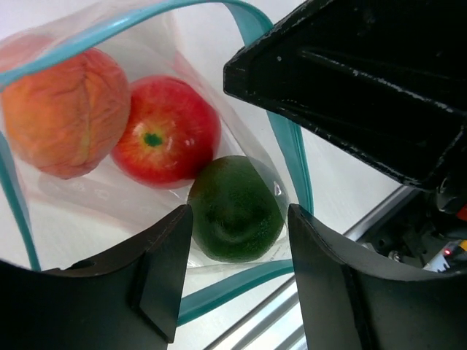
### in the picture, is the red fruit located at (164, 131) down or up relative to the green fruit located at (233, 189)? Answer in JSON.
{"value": "up"}

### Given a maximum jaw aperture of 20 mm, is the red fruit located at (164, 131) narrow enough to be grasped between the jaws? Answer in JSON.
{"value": false}

